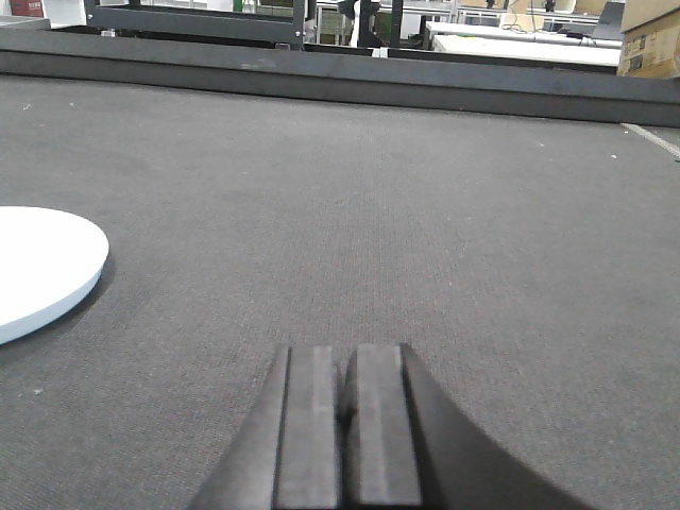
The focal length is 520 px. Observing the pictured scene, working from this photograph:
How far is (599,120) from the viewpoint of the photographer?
93.6 cm

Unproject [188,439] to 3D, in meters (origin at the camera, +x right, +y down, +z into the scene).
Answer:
(-0.077, 0.102, 0.265)

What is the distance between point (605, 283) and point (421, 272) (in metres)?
0.154

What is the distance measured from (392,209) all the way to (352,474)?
0.475 meters

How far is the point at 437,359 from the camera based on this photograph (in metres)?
0.336

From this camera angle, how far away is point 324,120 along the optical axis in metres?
0.825

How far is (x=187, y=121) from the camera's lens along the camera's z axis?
0.765 m

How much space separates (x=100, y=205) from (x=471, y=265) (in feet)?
1.141

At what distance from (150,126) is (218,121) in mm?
97

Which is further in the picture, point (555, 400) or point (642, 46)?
point (642, 46)

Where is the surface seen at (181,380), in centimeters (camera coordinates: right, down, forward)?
(-9.1, 8.2, 30.0)

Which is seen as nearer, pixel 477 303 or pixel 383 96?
pixel 477 303

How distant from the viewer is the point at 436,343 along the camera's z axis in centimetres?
35.0

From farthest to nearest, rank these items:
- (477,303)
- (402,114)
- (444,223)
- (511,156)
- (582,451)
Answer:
1. (402,114)
2. (511,156)
3. (444,223)
4. (477,303)
5. (582,451)

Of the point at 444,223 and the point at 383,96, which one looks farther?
the point at 383,96

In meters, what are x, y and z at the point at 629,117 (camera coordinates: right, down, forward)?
(0.507, -0.212, 0.928)

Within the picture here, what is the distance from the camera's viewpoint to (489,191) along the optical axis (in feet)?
1.995

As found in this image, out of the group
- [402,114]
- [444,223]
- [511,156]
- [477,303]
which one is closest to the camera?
[477,303]

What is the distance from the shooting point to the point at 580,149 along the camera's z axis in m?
0.781

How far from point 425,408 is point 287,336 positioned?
10.28 inches

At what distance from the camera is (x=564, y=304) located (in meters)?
0.406

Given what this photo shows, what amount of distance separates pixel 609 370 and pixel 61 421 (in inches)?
12.72

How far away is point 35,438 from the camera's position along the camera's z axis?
25.7 cm
